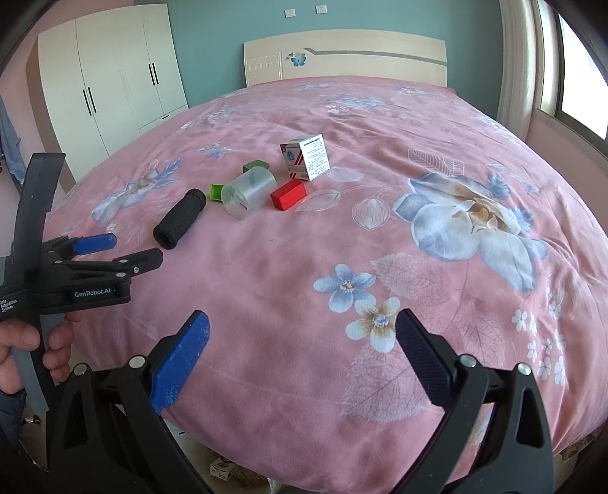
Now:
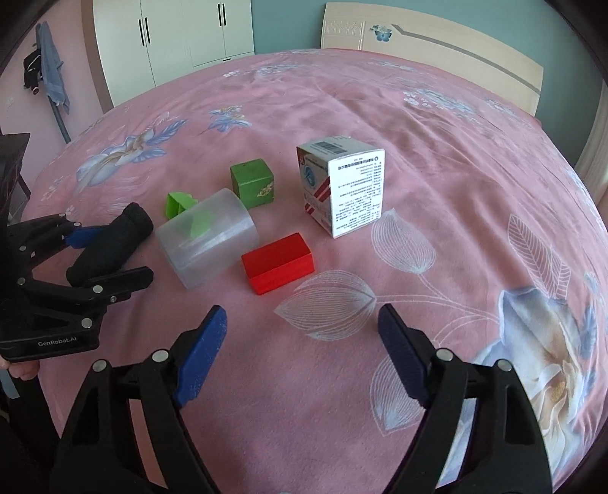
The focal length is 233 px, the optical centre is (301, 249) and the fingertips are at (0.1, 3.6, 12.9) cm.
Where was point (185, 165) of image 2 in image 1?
[202, 179]
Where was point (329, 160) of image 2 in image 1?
[299, 142]
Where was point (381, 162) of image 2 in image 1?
[321, 140]
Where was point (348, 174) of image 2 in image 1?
[309, 147]
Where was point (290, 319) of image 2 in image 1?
[304, 210]
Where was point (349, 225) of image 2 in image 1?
[315, 173]
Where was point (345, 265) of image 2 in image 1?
[320, 188]
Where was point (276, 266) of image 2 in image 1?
[289, 190]
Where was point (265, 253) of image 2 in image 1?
[281, 189]
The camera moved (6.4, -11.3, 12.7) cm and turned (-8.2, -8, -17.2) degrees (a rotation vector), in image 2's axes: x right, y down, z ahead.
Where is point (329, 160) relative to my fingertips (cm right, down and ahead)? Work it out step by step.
Match in image 1: (299, 142)
Lens distortion: too large to triangulate
Depth by eye ≈ 12.2 cm
Right of the camera ≈ 1.5 cm
Down from the camera ≈ -4.9 cm
Offset = (right, down, depth) − fingertips = (1.5, -4.9, 12.2) − (0.1, 3.6, 12.9) = (1.4, -8.5, -0.7) cm
Between the fingers? no
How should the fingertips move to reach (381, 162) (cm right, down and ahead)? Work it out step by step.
Match in image 1: (321, 140)
Lens distortion: too large to triangulate
Depth by eye ≈ 13.6 cm
Right of the camera ≈ 5.1 cm
Down from the camera ≈ -5.6 cm
Offset = (right, down, depth) − fingertips = (5.1, -5.6, 13.6) − (0.1, 3.6, 12.9) = (5.0, -9.2, 0.7) cm
Between the fingers? no
